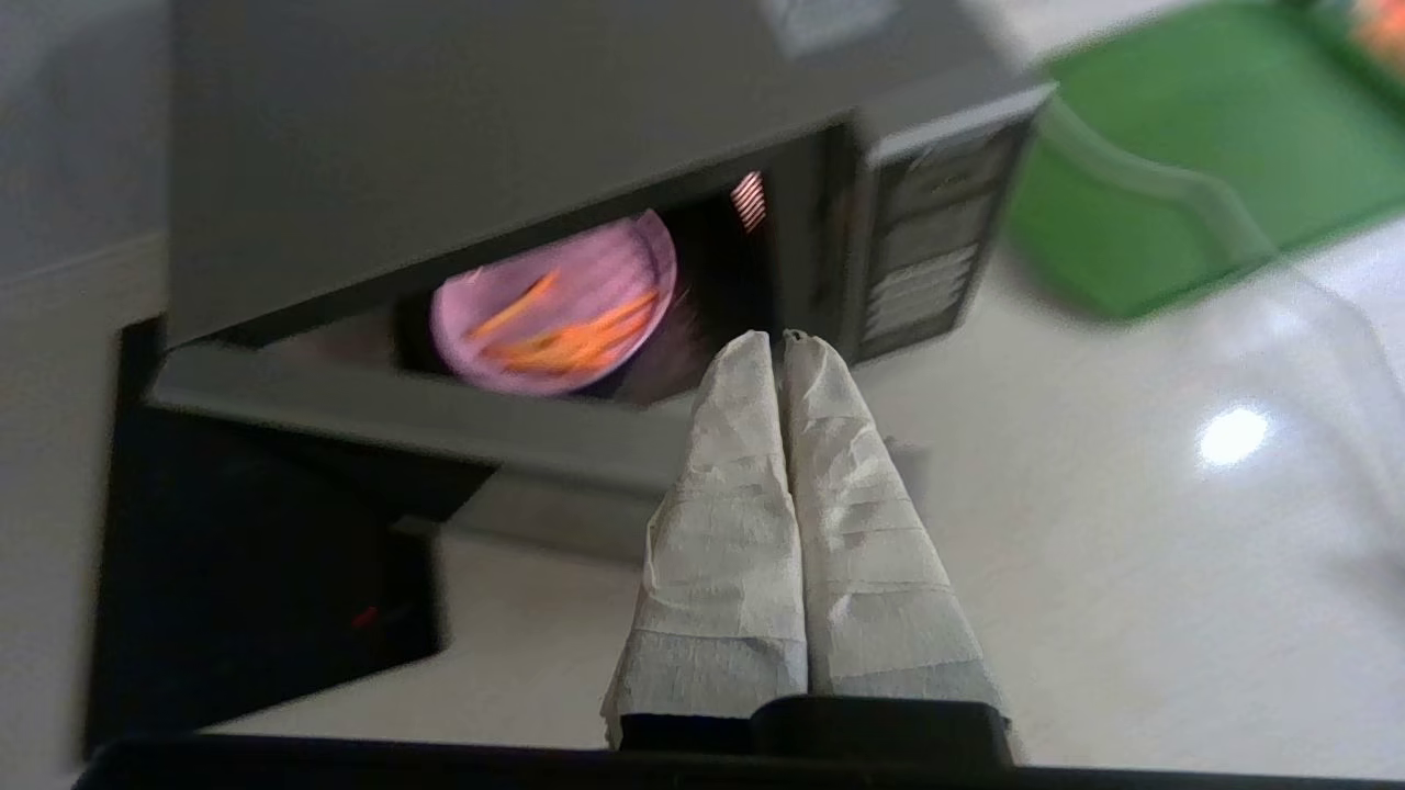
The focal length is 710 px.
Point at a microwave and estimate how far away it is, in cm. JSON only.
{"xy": [749, 149], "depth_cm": 34.8}
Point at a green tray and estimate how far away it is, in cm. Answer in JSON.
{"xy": [1216, 151], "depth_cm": 64.3}
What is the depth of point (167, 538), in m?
0.623
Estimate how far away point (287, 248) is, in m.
0.371
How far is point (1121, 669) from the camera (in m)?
0.496
